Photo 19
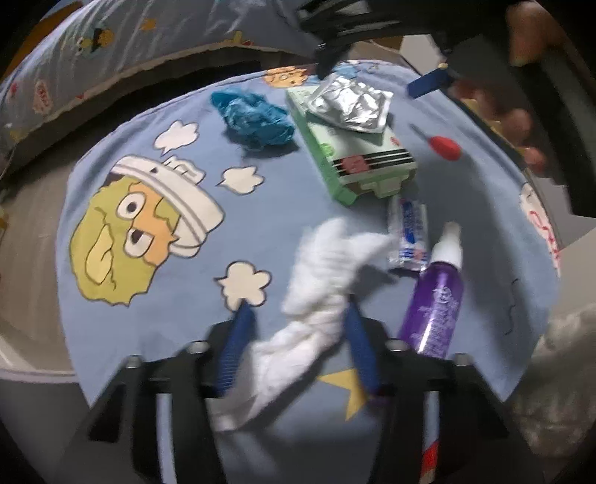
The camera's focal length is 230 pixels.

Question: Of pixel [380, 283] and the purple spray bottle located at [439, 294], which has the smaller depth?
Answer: It's the purple spray bottle located at [439, 294].

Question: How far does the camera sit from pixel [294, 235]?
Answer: Somewhere near 14.7 cm.

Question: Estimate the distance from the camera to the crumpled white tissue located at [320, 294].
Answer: Close to 11.3 cm.

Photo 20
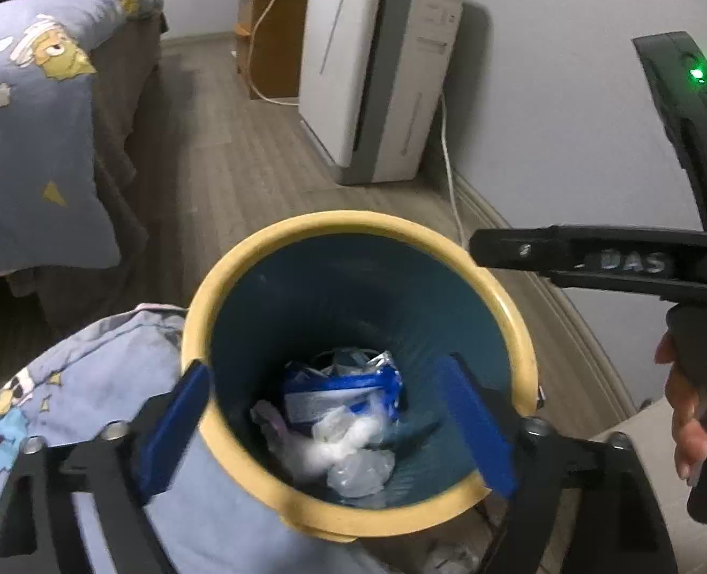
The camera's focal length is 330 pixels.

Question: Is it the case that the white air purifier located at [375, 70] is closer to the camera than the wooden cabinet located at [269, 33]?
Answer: yes

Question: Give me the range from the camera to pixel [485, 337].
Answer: Maybe 27.9 cm.

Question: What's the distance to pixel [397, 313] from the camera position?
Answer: Depth: 37.0 cm.

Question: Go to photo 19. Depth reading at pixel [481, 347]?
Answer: Somewhere near 11.6 cm.

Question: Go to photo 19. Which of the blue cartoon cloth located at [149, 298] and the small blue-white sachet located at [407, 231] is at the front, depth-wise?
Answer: The blue cartoon cloth is nearer the lens.

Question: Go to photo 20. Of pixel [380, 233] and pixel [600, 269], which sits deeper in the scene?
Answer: Pixel [380, 233], I'd say.

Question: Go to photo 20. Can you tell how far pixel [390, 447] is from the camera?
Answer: I'd say 36.5 cm.

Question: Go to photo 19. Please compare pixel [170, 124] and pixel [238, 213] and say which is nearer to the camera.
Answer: Looks like pixel [238, 213].

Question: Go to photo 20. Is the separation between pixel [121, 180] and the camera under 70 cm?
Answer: yes

